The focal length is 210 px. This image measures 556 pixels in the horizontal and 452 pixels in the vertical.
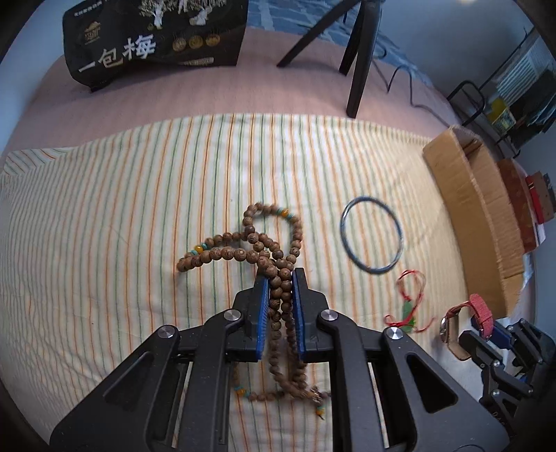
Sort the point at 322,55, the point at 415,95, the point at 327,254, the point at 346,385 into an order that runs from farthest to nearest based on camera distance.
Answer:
the point at 415,95 > the point at 322,55 > the point at 327,254 > the point at 346,385

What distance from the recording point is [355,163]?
7.88 inches

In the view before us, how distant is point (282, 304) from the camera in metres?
0.116

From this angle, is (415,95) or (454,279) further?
(415,95)

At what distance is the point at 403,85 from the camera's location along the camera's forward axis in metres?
0.332

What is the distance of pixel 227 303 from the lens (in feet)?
0.435

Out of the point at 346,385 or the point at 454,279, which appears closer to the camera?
the point at 346,385

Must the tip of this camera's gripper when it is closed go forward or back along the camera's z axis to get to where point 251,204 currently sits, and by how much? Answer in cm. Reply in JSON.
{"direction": "forward", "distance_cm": 3.0}

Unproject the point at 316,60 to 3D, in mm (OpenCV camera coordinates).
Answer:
(62, -260, 277)

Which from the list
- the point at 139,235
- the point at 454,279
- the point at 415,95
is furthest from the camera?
the point at 415,95

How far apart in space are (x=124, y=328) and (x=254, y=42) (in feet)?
1.331

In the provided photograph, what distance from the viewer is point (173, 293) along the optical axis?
126mm

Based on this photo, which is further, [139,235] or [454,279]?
[454,279]

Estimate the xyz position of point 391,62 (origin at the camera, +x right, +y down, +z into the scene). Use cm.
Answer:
(31.7, -44.0, 41.4)

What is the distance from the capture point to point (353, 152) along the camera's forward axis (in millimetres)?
205

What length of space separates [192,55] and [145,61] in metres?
0.057

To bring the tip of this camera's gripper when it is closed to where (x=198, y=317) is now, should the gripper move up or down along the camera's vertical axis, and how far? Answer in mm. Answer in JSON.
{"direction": "down", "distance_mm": 30}

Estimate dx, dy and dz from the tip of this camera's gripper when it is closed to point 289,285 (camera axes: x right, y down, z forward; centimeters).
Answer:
(0.6, 0.2, -1.7)

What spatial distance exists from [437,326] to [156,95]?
399 millimetres

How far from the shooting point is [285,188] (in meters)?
0.172

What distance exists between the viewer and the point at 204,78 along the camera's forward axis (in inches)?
8.06

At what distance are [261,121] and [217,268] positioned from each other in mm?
139

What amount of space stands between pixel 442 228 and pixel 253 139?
0.782ft

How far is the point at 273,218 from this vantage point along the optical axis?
0.161 m

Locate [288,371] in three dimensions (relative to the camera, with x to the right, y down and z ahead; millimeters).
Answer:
(7, 104, 121)

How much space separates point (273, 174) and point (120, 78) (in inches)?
9.74

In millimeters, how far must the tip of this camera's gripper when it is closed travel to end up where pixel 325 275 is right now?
43
